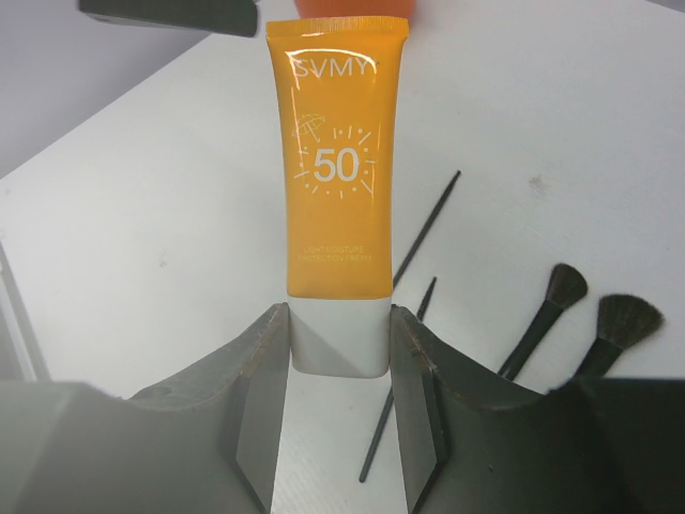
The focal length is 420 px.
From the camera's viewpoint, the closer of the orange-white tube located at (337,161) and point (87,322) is the orange-white tube located at (337,161).
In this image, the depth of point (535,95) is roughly 410 mm.
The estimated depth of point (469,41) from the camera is 467 mm.
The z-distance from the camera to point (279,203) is 413 mm.
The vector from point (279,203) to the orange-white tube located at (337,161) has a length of 292 mm.
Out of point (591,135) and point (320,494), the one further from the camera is point (591,135).
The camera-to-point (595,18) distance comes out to 443 mm.
